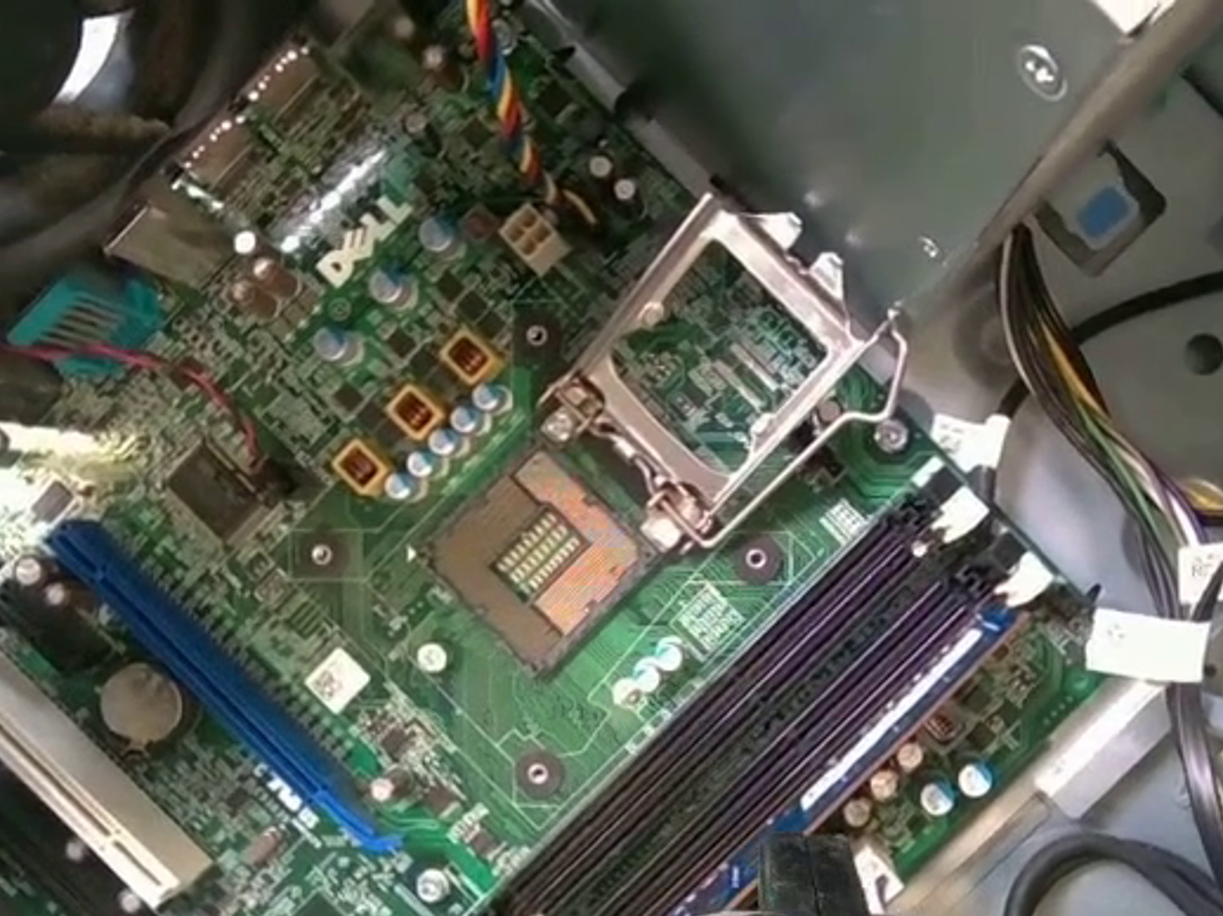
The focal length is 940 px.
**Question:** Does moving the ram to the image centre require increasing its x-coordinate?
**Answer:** No

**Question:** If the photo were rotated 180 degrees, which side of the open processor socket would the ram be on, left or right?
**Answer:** Left

